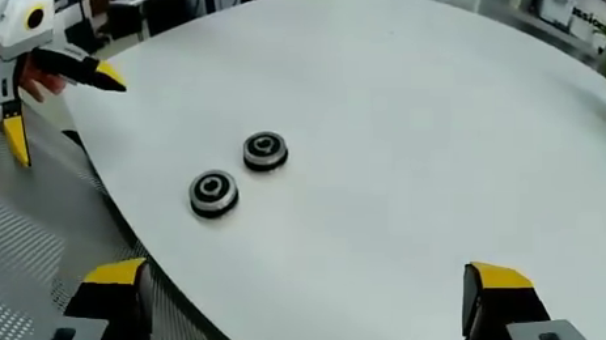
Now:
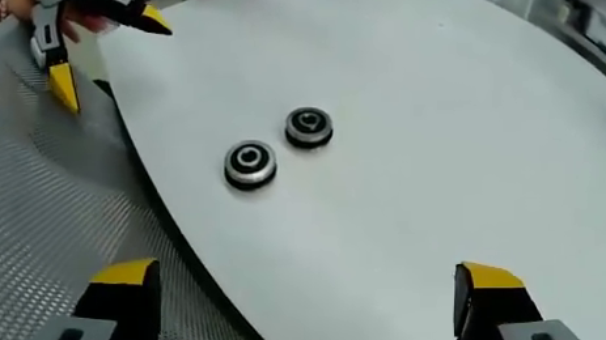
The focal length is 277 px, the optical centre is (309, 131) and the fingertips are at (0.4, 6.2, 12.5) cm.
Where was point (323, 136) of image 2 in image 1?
[279, 157]
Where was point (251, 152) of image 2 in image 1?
[213, 181]
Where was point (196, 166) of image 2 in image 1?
[165, 200]
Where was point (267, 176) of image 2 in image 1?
[230, 202]
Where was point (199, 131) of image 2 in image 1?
[164, 168]
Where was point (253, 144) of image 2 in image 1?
[213, 174]
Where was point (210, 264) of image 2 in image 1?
[187, 290]
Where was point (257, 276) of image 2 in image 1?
[232, 296]
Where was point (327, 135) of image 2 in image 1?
[283, 155]
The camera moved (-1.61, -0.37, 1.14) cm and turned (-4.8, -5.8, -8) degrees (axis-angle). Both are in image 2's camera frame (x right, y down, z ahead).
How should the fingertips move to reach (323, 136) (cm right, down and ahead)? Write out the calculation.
Same point in image 1: (279, 157)
Lens distortion: small
With the camera's turn undone = (279, 157) rotated by (4.8, 5.8, 8) degrees = (305, 131)
Disparity in x = 305 - 323 = -18 px
Pixels from centre = 305 - 309 = -4 px
Depth = (focal length * move right - pixels from centre * move ahead) / disparity = (277 * (-1.61) - (-4) * 1.14) / (-18) = (-445.97 - (-4.56)) / (-18) = -441.41 / (-18) = 24.5 cm
Right of the camera = (x - centre x) * depth / focal length = (323 - 309) * 24.5 / 277 = 1.2 cm
Down from the camera = (y - centre y) * depth / focal length = (136 - 131) * 24.5 / 277 = 0.4 cm
Offset = (right, down, depth) - fingertips = (1.2, 0.4, 24.5) - (0.4, 6.2, 12.5) = (0.8, -5.8, 12.0) cm
Would closing now pinch that exact spot? no
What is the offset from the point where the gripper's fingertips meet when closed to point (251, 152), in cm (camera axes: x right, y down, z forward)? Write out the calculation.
Same point in image 1: (213, 181)
Lens distortion: too large to triangulate
Depth by eye ≈ 22.3 cm
Right of the camera = (x - centre x) * depth / focal length = (251 - 309) * 22.3 / 277 = -4.7 cm
Down from the camera = (y - centre y) * depth / focal length = (152 - 131) * 22.3 / 277 = 1.7 cm
Offset = (right, down, depth) - fingertips = (-4.7, 1.7, 22.3) - (0.4, 6.2, 12.5) = (-5.1, -4.5, 9.8) cm
Would closing now pinch that exact spot? no
